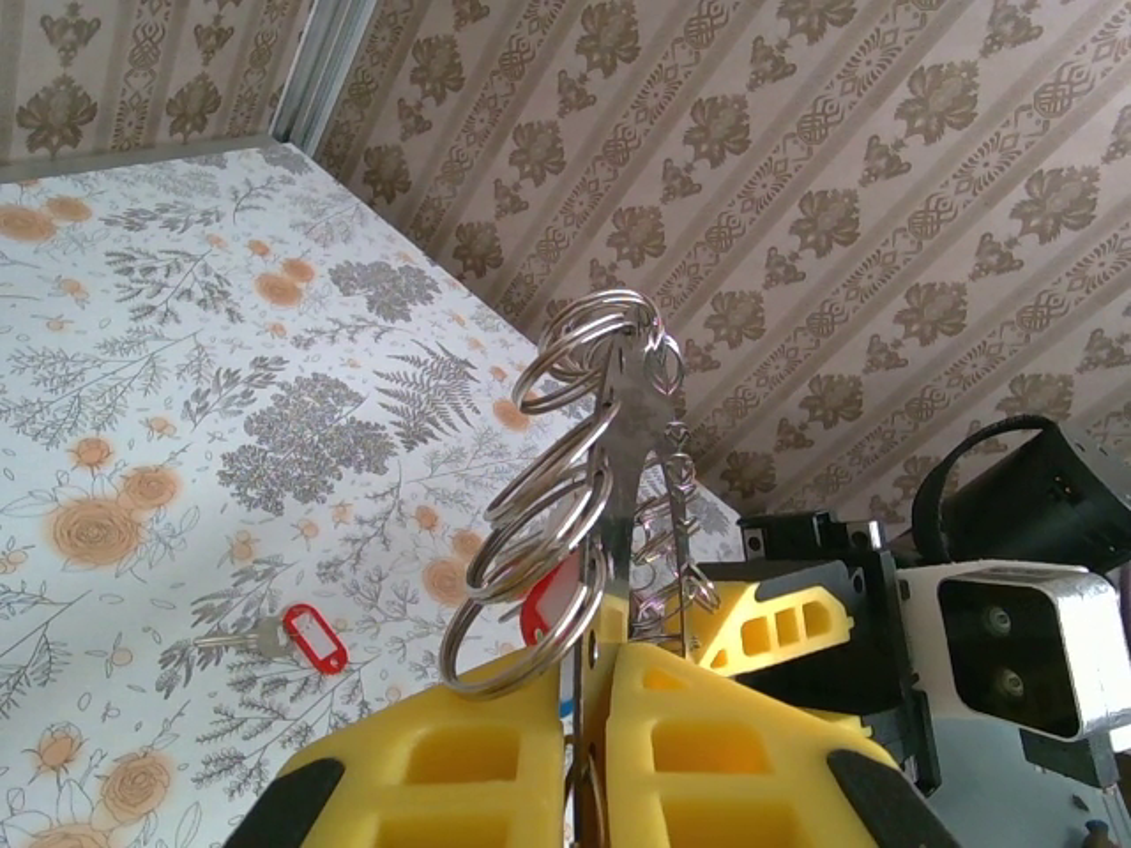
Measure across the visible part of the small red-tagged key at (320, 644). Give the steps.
Actual span ~ 5.0 cm
Opposite edges: (290, 607), (341, 670)
Apparent span = sqrt((341 - 290)**2 + (670 - 607)**2) = 81 px
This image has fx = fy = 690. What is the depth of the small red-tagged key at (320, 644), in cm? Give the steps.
Distance = focal length * actual span / apparent span = 690 * 5.0 / 81 = 42.6 cm
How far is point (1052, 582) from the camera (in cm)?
19.0
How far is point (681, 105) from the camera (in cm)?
68.2
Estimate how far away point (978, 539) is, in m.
0.277
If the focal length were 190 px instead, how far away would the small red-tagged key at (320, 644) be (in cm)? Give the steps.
Distance = focal length * actual span / apparent span = 190 * 5.0 / 81 = 11.7 cm
